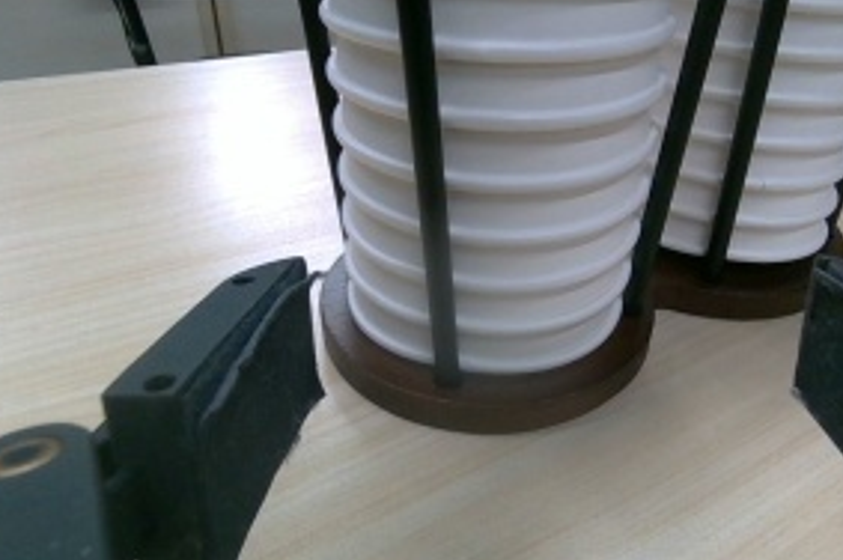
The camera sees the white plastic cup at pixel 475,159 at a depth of 0.14 meters.
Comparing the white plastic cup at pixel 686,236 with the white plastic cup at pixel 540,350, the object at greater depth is the white plastic cup at pixel 686,236.
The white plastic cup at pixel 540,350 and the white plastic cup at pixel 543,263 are 0.03 meters apart.
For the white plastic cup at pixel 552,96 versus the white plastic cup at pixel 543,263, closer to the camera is the white plastic cup at pixel 552,96.
